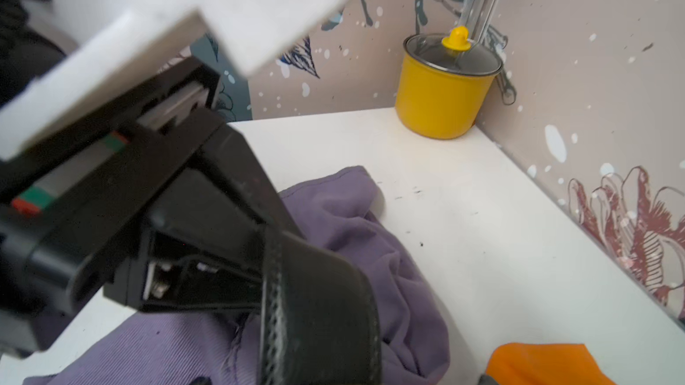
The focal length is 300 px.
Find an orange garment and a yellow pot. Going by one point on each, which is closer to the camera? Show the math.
Orange garment: at (554, 379), depth ~ 28.3 cm
Yellow pot: at (446, 77), depth ~ 47.5 cm
Comparison: 28.3 < 47.5
Closer: orange garment
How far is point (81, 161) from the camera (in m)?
0.077
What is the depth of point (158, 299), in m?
0.113
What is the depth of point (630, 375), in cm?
31.7
